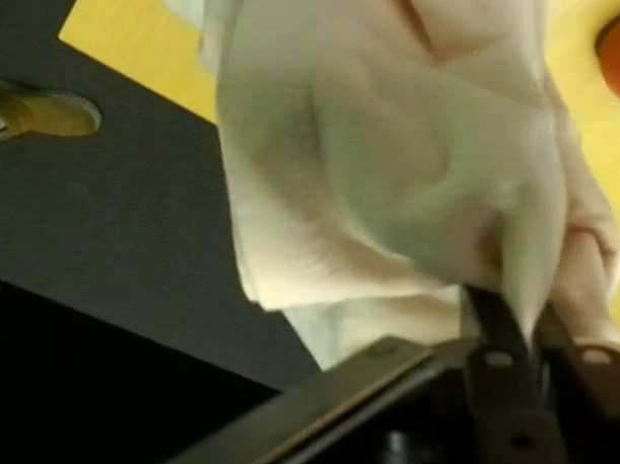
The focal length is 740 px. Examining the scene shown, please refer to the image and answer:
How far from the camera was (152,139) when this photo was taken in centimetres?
172.6

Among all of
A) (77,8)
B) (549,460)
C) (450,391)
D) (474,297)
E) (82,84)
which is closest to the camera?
(549,460)

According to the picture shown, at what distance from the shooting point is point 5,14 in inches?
60.96

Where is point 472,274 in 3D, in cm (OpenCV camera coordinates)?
(3.3, 0.8, 14.7)

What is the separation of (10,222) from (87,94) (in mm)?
484

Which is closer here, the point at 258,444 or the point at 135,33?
the point at 258,444

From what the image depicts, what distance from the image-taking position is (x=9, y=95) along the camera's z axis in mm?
1617

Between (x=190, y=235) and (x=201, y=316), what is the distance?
1.064 feet

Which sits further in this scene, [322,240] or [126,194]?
[126,194]

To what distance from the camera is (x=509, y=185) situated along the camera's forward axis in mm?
144

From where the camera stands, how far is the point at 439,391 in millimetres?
119

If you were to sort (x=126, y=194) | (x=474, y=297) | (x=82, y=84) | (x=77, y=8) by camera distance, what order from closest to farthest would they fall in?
(x=474, y=297) → (x=77, y=8) → (x=82, y=84) → (x=126, y=194)

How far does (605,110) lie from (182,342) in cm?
184.3

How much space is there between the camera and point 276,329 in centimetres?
216.6

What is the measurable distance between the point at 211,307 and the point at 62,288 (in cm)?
40.5

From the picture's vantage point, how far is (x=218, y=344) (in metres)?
2.240

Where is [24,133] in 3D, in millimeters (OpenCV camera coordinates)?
(-595, -207, 1641)

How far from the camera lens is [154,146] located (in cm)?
173.9

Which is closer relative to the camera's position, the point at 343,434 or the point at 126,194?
the point at 343,434

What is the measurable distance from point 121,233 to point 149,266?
129 mm

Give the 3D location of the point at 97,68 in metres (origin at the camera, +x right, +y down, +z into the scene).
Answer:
(-0.436, -0.340, 1.611)

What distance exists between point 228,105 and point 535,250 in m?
0.077

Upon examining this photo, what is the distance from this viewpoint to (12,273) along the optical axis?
209.0 centimetres
